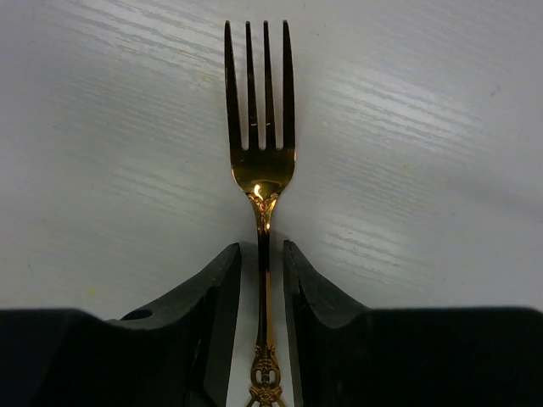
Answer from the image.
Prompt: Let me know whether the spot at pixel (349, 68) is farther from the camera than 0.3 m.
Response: nope

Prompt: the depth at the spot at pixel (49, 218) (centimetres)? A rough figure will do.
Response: 15 cm

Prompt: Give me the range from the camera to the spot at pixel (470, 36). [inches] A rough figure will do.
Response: 5 in

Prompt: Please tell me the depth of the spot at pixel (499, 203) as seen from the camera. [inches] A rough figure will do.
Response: 6 in

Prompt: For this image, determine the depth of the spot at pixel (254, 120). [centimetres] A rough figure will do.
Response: 13 cm

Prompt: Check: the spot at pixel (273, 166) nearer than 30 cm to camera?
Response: yep

